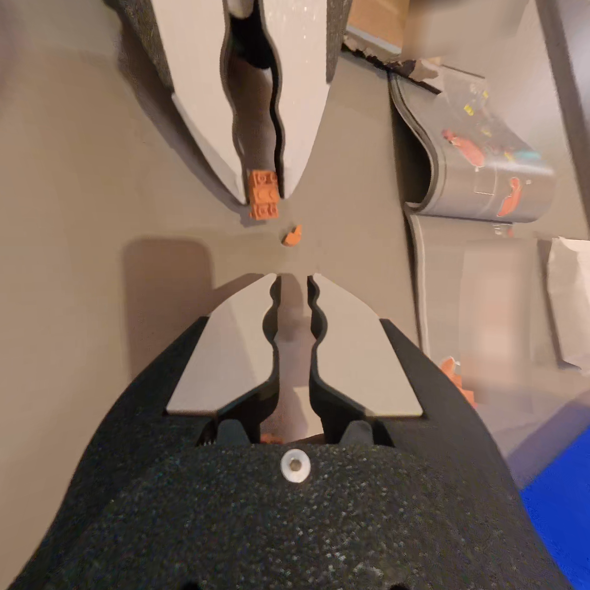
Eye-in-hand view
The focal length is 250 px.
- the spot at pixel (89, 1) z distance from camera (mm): 158
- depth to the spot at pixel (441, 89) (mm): 225
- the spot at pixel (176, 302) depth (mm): 152
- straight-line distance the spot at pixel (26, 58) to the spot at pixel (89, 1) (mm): 58
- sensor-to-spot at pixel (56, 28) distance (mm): 151
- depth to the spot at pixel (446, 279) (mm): 209
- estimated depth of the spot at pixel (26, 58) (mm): 144
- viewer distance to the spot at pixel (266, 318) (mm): 95
